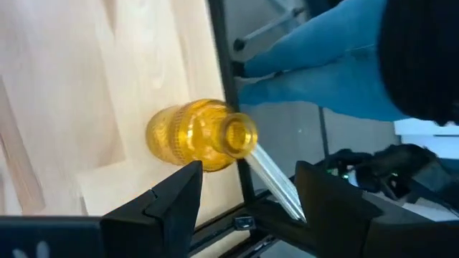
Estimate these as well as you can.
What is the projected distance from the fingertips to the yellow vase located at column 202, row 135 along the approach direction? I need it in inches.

about 2.9 inches

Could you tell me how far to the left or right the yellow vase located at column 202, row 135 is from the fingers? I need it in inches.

left 1.3 inches

